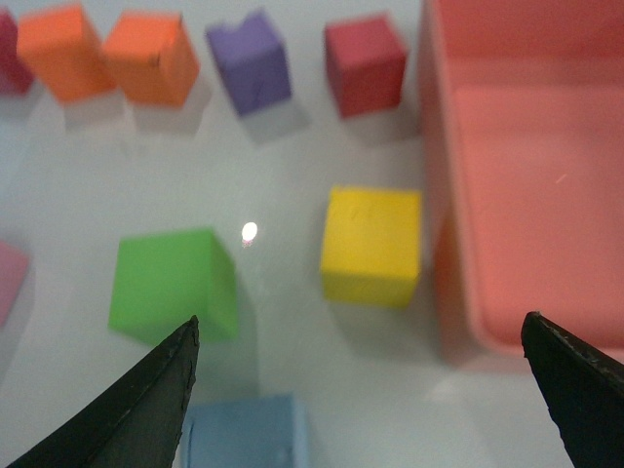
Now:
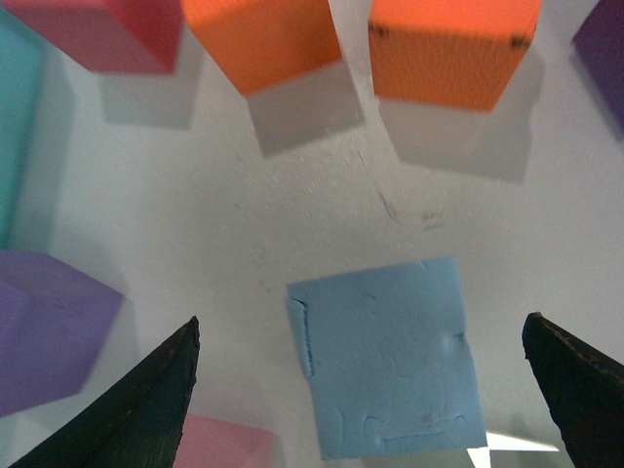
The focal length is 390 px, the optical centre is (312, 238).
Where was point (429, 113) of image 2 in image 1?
[158, 111]
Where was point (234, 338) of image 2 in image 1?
[26, 215]
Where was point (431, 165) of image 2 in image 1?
[154, 131]
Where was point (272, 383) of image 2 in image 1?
[42, 235]
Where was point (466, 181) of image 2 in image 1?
[169, 137]
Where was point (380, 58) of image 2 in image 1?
[119, 75]
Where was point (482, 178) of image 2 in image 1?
[177, 136]
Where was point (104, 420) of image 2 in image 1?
on the gripper
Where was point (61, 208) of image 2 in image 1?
out of view
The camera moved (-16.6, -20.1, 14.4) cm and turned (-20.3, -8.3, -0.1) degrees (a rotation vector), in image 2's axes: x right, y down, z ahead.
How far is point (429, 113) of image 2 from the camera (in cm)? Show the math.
Same point in image 1: (158, 111)
Lens distortion: small
With the camera's turn undone = (158, 111) rotated by (20.3, 8.3, 0.1) degrees = (197, -58)
Disparity in x = 197 - 429 = -232 px
Pixels from centre = 197 - 312 = -115 px
Depth = (focal length · move right - pixels from centre · move ahead) / disparity = (390 · (-16.6) - (-115) · 14.4) / (-232) = (-6474 - (-1656)) / (-232) = -4818 / (-232) = 20.8 cm
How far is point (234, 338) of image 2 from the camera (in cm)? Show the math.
Same point in image 1: (26, 215)
Lens distortion: small
With the camera's turn undone = (26, 215) rotated by (20.3, 8.3, 0.1) degrees = (86, 76)
Disparity in y = 76 - 338 = -262 px
Pixels from centre = 76 - 238 = -162 px
Depth = (focal length · move down - pixels from centre · move ahead) / disparity = (390 · (-20.1) - (-162) · 14.4) / (-262) = (-7839 - (-2332.8)) / (-262) = -5506.2 / (-262) = 21.0 cm
